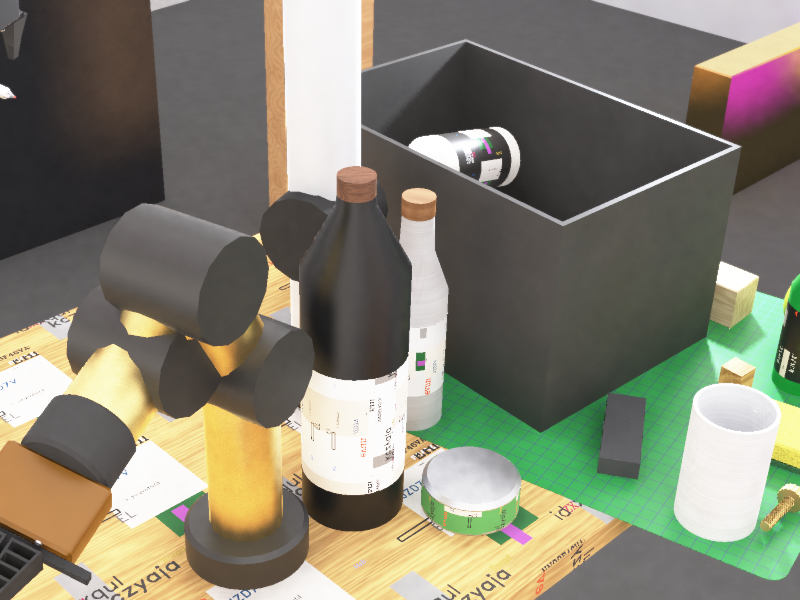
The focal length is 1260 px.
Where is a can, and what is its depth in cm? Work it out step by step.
Location: (470, 491)
Edges: (421, 487), (519, 495)
Span in the image = sqrt((519 - 421)^2 + (495 - 487)^2) = 98 px
Real span ≈ 8.2 cm
Distance = focal length * real span / span in the image = 1260 * 8.2 / 98 = 105.4 cm
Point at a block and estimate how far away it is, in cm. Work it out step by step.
Location: (733, 295)
Edges: (728, 327), (739, 269)
Span in the image = sqrt((739 - 728)^2 + (327 - 269)^2) = 59 px
Real span ≈ 6.5 cm
Distance = focal length * real span / span in the image = 1260 * 6.5 / 59 = 138.8 cm
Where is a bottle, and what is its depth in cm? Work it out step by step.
Location: (355, 361)
Edges: (314, 349), (408, 349)
Span in the image = 408 - 314 = 94 px
Real span ≈ 7.5 cm
Distance = focal length * real span / span in the image = 1260 * 7.5 / 94 = 100.5 cm
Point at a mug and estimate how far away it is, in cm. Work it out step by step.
Location: (726, 461)
Edges: (707, 538), (742, 385)
Span in the image = sqrt((742 - 707)^2 + (538 - 385)^2) = 157 px
Real span ≈ 13.2 cm
Distance = focal length * real span / span in the image = 1260 * 13.2 / 157 = 105.9 cm
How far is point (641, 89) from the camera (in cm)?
447.4
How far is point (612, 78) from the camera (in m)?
4.557
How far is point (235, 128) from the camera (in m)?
4.083
